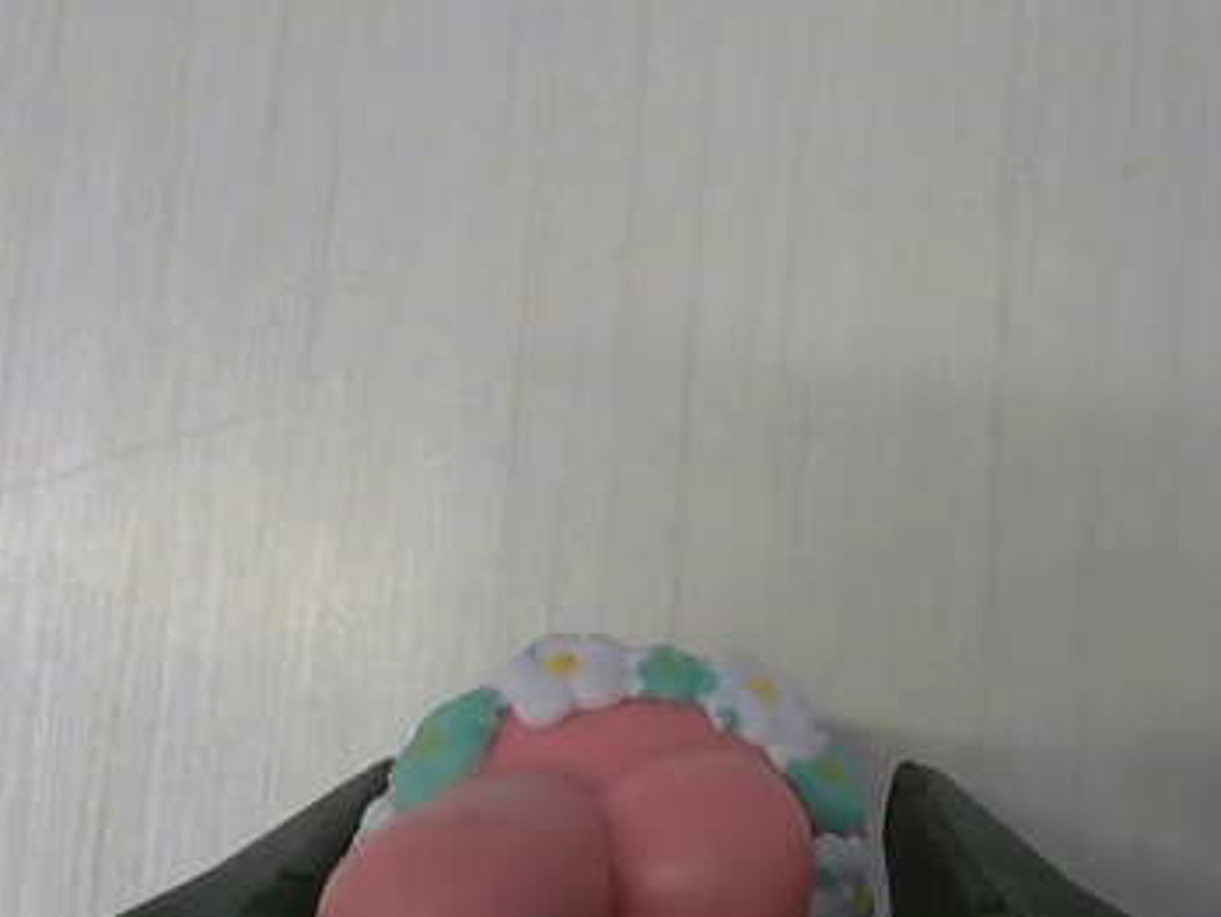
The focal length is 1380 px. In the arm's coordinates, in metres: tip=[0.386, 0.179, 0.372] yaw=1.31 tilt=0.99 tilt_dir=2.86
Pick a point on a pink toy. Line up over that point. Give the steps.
Pink toy: pixel (600, 887)
Spot straight below the gripper: (653, 796)
Gap right in the picture ≈ -0.004 m
Gap up in the picture ≈ -0.006 m
Picture right, in the arm's axes = (cos(yaw), sin(yaw)) = (cos(1.31), sin(1.31)) = (0.258, 0.966)
Picture up, in the arm's axes = (-sin(yaw), cos(yaw)) = (-0.966, 0.258)
Move = gap right × picture right + gap up × picture up = -0.004 × (0.258, 0.966) + (-0.006) × (-0.966, 0.258) = (0.005, -0.005) m
Target = tip + move = (0.386, 0.179) + (0.005, -0.005) = (0.391, 0.174) m
Length of the move = √(0.005² + (-0.005)²) = 0.007 m
Lined up already (within 0.02 m)? 0.007 < 0.02, so yes
